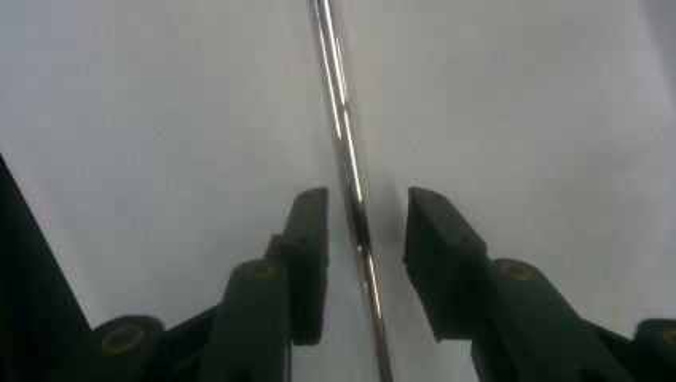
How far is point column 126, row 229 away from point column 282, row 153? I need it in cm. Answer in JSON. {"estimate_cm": 5.9}
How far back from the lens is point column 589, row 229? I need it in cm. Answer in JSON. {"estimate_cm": 12.0}
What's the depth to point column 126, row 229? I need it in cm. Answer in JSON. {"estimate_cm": 11.8}
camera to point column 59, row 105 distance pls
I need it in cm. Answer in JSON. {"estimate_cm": 11.4}
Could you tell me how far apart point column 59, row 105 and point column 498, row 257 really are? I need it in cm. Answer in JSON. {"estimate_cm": 15.7}
